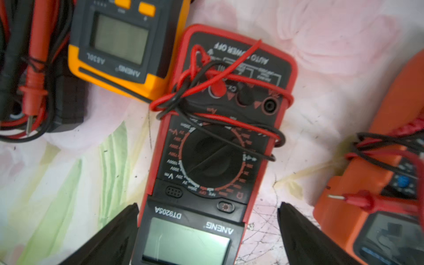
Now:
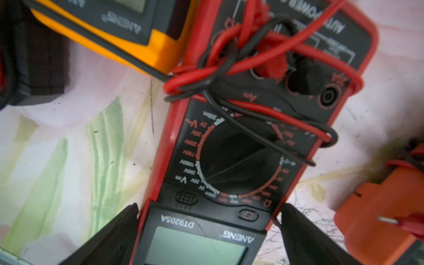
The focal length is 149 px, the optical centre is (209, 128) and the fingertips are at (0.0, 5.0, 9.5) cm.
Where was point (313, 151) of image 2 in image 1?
[269, 148]
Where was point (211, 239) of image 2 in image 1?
[196, 230]
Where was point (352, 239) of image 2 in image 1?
[325, 226]
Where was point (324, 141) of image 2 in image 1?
[275, 140]
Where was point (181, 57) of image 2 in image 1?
[166, 89]
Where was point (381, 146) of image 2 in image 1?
[338, 143]
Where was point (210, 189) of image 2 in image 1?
[191, 183]
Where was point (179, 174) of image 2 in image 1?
[167, 171]
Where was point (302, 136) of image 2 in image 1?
[257, 136]
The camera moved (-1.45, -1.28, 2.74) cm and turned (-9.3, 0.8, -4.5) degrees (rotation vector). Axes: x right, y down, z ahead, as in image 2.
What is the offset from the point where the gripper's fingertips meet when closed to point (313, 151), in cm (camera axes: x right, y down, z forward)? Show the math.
Match in image 1: (269, 148)
Lens distortion: small
Corrected for the turn = (269, 148) rotated by (9.3, -0.8, 4.5) degrees = (265, 128)
Parallax in x = 265 − 313 = -48 px
Pixels from centre = 265 − 209 = 56 px
Depth = (focal length × move right − pixels from centre × move ahead) ÷ parallax = (149 × (-1.45) − 56 × 2.74) ÷ (-48) = (-216.05 − 153.44) ÷ (-48) = -369.49 ÷ (-48) = 7.7 cm
Right of the camera = (x − centre x) × depth ÷ focal length = (313 − 209) × 7.7 ÷ 149 = 5.4 cm
Down from the camera = (y − centre y) × depth ÷ focal length = (151 − 128) × 7.7 ÷ 149 = 1.2 cm
From the fingertips = (right, down, depth) − fingertips = (5.4, 1.2, 7.7) − (0.0, 5.0, 9.5) = (5.4, -3.8, -1.8) cm
Between the fingers? no
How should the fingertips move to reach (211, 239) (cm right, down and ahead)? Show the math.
Match in image 1: (196, 230)
Lens distortion: small
Corrected for the turn = (196, 230) rotated by (9.3, -0.8, 4.5) degrees = (189, 197)
Parallax in y = 197 − 239 = -42 px
Pixels from centre = 197 − 128 = 69 px
Depth = (focal length × move down − pixels from centre × move ahead) ÷ parallax = (149 × (-1.28) − 69 × 2.74) ÷ (-42) = (-190.72 − 189.06) ÷ (-42) = -379.78 ÷ (-42) = 9.0 cm
Right of the camera ≈ 0.1 cm
Down from the camera ≈ 6.3 cm
From the fingertips = (right, down, depth) − fingertips = (0.1, 6.3, 9.0) − (0.0, 5.0, 9.5) = (0.1, 1.3, -0.5) cm
Between the fingers? yes
